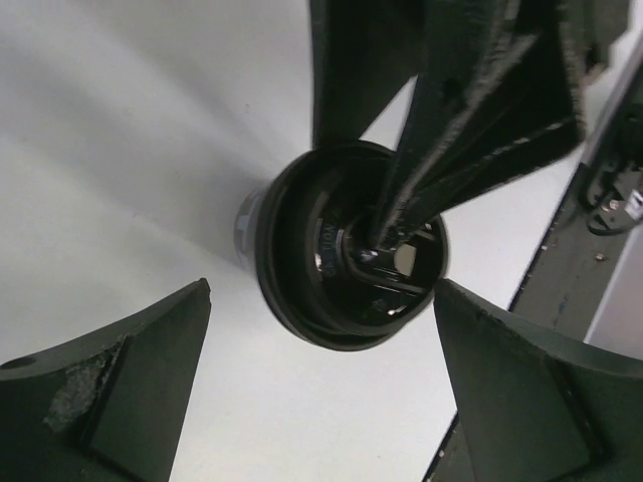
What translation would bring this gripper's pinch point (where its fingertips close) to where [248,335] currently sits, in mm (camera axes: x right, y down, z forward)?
(-46, 40, 97)

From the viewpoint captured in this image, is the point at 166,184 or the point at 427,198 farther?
the point at 166,184

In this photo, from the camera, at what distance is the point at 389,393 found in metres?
0.304

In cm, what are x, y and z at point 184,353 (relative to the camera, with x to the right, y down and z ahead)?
(-4.4, 3.4, 12.2)

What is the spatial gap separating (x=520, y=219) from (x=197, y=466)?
1.060 ft

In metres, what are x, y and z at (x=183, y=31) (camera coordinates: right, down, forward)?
(-0.078, -0.116, 0.213)

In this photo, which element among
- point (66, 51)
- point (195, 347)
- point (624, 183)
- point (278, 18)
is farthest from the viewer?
point (624, 183)

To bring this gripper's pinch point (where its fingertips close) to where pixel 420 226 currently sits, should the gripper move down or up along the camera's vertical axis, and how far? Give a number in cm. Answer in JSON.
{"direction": "up", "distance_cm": 2.4}

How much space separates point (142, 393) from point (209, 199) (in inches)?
5.88

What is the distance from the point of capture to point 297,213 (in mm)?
142

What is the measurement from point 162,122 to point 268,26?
8.7 cm

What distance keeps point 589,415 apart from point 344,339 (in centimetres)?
9.8

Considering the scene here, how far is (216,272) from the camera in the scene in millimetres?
234

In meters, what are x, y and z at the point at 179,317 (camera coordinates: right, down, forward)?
(-0.044, 0.022, 0.118)

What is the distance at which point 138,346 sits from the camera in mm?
92

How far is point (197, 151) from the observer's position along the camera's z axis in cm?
22.2

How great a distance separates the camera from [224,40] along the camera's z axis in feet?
0.732

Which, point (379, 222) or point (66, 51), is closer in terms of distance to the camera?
point (379, 222)

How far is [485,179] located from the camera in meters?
0.137

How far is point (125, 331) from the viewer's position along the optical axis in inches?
3.70

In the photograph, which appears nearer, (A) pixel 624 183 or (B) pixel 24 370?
(B) pixel 24 370

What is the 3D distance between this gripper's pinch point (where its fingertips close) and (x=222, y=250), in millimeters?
104

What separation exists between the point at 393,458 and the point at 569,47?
1.028 ft

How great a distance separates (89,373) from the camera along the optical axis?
74mm

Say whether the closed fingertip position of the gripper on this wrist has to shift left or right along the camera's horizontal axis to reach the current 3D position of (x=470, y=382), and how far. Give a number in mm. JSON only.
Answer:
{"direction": "right", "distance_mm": 44}

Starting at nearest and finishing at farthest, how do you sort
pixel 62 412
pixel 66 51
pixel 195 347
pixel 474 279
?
pixel 62 412
pixel 195 347
pixel 66 51
pixel 474 279

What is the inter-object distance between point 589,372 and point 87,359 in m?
0.091
